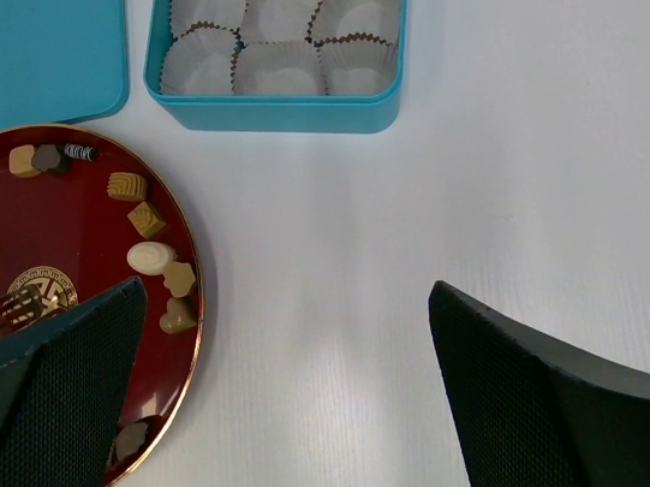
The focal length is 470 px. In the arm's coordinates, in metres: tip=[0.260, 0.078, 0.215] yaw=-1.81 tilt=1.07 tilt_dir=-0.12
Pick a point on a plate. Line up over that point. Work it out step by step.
Plate: pixel (88, 236)
Spot straight below the gripper: (345, 310)
Offset right in the image: about -0.211 m
Offset up in the image: about 0.059 m
Image right, in the arm's axes = (cos(yaw), sin(yaw)) = (cos(-1.81), sin(-1.81)) = (-0.237, -0.972)
Image up, in the arm's axes = (-sin(yaw), cos(yaw)) = (0.972, -0.237)
Move = offset right * image right + offset up * image up = -0.211 * (-0.237, -0.972) + 0.059 * (0.972, -0.237) = (0.107, 0.191) m
Goal = tip + move = (0.260, 0.078) + (0.107, 0.191) = (0.367, 0.269) m
Distance to move = sqrt(0.107^2 + 0.191^2) = 0.219 m
Lined up already (within 0.02 m)? 0.219 >= 0.02, so no
